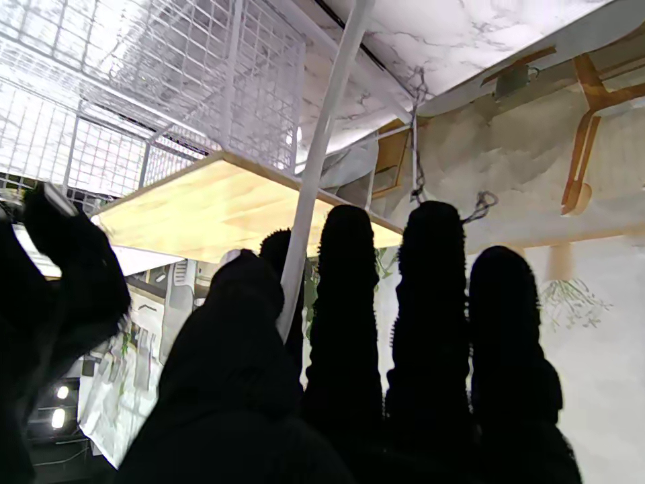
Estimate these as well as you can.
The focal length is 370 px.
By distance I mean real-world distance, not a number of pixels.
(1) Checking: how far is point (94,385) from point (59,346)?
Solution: About 3114 millimetres
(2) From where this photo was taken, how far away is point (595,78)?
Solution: About 506 millimetres
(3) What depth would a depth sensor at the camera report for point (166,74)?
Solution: About 439 millimetres
